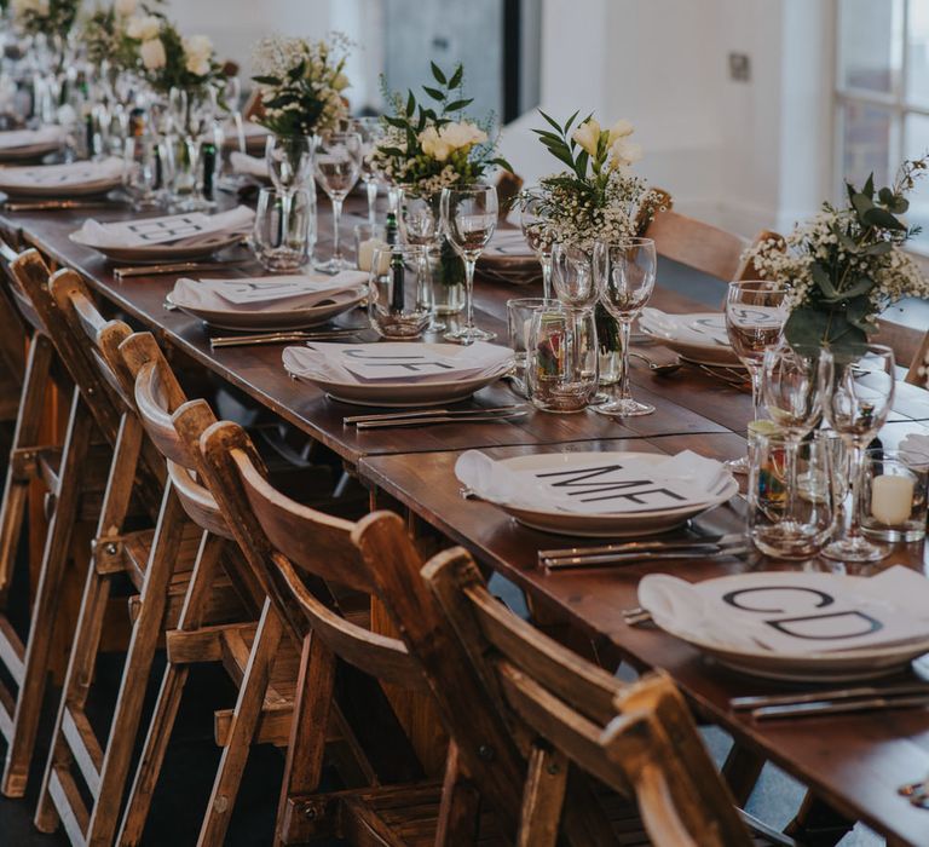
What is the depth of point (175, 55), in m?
4.391
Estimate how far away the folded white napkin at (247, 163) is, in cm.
454.3
